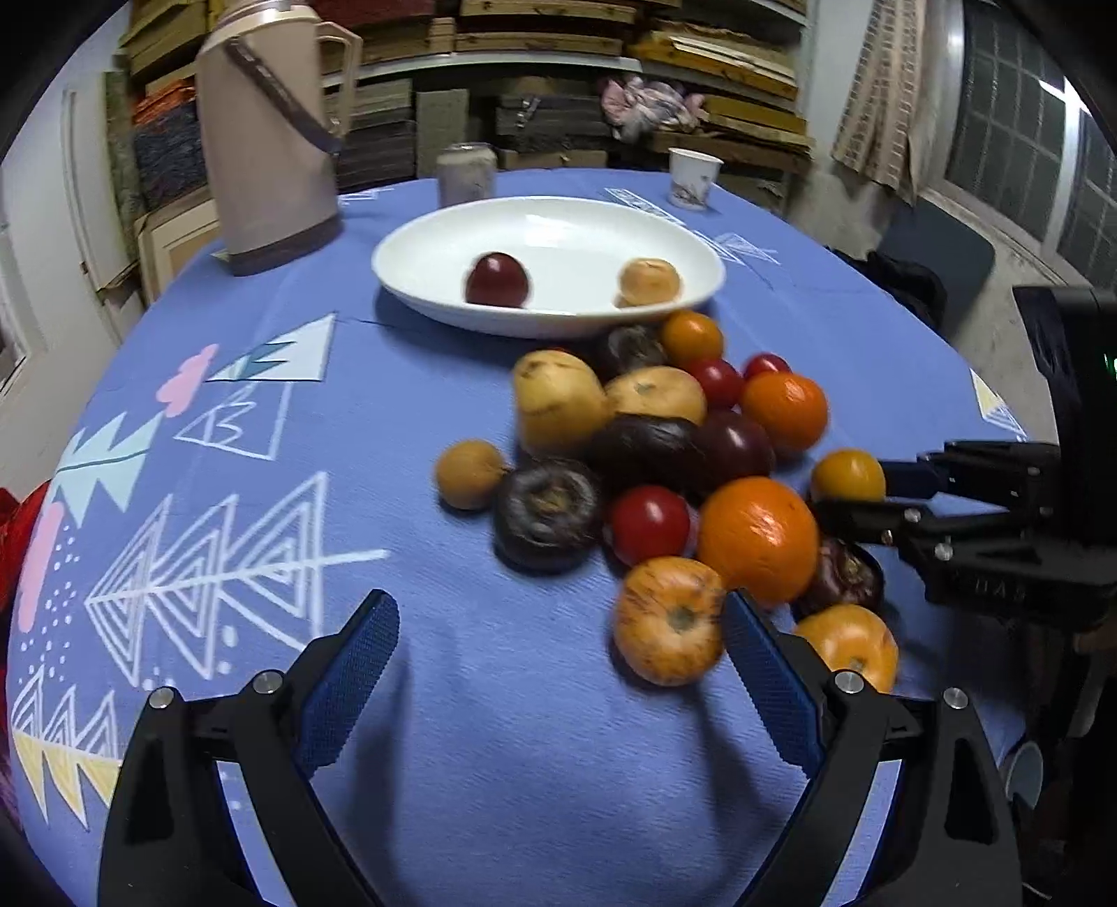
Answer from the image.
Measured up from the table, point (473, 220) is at 0.02m.
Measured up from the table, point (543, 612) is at 0.00m.
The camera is 0.14m above the table.
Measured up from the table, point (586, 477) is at 0.02m.
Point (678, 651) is 0.02m above the table.
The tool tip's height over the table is 0.02m.
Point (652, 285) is 0.03m above the table.
